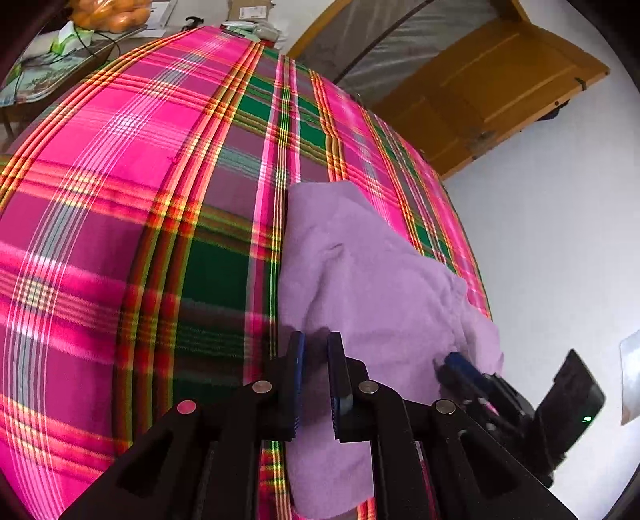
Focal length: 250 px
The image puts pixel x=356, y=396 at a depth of 0.076m.
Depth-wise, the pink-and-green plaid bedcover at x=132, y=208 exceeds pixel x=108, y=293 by 0.022m.
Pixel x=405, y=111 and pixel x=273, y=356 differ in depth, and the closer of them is pixel x=273, y=356.
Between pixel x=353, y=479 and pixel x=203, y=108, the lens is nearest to pixel x=353, y=479.
